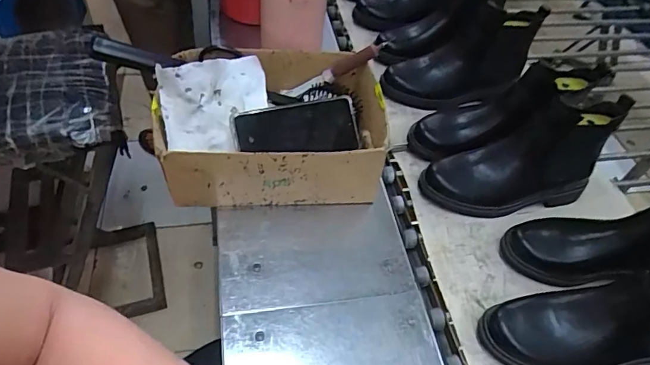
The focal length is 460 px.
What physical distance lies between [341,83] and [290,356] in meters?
0.381

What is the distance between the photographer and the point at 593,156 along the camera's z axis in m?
0.648

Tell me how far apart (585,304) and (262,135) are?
1.399ft

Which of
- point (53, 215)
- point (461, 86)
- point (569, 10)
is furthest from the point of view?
point (53, 215)

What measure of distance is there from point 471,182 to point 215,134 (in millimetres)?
358

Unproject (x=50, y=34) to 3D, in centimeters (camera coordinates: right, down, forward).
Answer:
(-50.1, -27.0, 83.5)

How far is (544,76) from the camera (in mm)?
661

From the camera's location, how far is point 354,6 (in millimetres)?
968

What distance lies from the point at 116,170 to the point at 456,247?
1.196 m

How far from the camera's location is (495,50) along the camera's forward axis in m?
0.771

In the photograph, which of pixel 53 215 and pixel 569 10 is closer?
pixel 569 10

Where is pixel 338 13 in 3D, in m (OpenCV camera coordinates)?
(0.028, -0.353, 0.965)

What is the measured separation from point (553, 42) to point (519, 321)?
2.317 feet

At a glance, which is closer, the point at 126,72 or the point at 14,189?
the point at 14,189

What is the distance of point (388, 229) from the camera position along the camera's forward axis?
0.600 metres

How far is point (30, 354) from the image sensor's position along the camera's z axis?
297mm

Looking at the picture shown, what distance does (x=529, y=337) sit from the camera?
51.7 cm

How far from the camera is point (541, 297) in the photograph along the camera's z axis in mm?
531

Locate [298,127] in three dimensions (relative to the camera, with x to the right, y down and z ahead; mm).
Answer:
(-35, -73, 618)

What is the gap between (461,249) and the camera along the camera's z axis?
2.052 ft

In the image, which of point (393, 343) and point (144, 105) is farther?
point (144, 105)

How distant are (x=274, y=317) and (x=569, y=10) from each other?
97.5cm

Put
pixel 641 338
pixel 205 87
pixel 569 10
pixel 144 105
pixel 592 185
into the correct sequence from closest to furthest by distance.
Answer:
pixel 641 338 → pixel 205 87 → pixel 592 185 → pixel 569 10 → pixel 144 105
